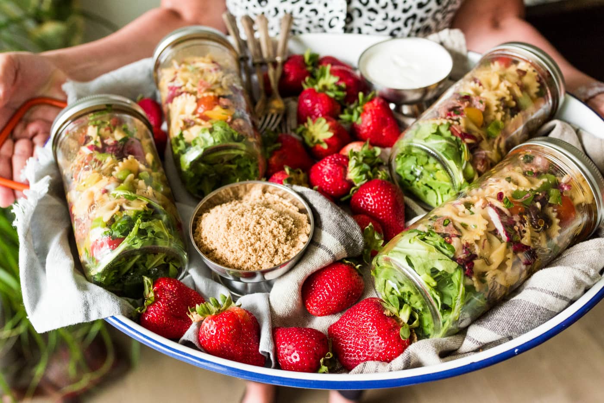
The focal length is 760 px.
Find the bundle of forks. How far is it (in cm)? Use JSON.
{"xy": [261, 63], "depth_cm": 71.5}
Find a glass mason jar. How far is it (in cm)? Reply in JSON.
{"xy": [117, 194], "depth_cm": 54.3}
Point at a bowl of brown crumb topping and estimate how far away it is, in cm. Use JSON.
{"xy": [252, 234], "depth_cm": 54.6}
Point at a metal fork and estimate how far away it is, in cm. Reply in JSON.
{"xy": [273, 70], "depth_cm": 71.3}
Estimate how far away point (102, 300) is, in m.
0.52
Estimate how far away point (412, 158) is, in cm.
59.6
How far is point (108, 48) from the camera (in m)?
0.74
